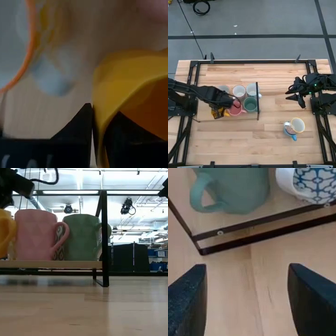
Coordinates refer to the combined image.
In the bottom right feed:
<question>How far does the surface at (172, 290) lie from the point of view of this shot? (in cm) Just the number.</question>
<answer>8.0</answer>
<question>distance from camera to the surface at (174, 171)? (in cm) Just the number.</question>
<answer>28.4</answer>
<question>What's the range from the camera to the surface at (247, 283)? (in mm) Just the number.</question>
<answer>357</answer>
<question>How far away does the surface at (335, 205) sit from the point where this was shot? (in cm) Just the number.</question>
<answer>35.4</answer>
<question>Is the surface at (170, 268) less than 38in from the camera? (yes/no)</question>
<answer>Yes</answer>
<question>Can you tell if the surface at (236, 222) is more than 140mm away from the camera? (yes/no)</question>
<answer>Yes</answer>
